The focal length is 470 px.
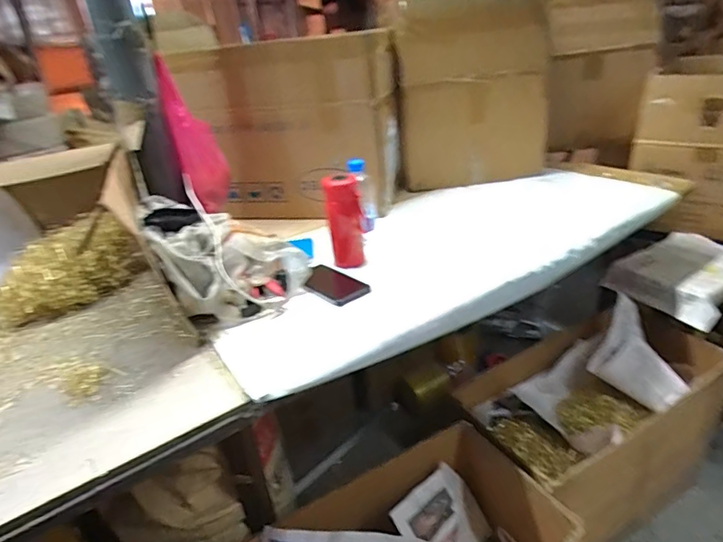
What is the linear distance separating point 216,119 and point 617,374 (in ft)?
3.61

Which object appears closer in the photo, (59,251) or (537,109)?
(59,251)

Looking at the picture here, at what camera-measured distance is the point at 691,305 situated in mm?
1089

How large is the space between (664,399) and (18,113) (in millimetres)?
2333

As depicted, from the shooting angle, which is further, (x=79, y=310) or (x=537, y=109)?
(x=537, y=109)

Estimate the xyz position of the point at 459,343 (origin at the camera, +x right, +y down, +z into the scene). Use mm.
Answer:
(273, 202, 1310)

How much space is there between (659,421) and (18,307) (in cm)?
122.0

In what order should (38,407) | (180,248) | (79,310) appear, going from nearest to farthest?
(38,407) → (180,248) → (79,310)

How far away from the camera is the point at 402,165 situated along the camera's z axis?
127.4 cm

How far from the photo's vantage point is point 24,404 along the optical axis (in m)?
0.65

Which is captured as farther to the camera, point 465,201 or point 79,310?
point 465,201

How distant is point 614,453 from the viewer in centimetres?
85.6

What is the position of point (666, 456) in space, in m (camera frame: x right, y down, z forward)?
(0.647, 0.392, 0.994)

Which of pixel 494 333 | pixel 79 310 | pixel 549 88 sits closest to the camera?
pixel 79 310

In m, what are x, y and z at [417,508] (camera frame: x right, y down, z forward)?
(0.100, 0.422, 0.835)

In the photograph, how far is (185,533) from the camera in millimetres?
772

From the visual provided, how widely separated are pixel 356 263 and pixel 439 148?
50.2 cm

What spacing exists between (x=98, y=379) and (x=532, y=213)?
1.05m

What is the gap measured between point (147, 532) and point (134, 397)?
0.28 meters

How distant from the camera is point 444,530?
33.58 inches

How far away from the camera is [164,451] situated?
1.818 feet

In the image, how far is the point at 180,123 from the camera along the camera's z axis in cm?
93.5

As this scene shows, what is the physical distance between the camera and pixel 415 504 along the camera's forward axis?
0.84 metres
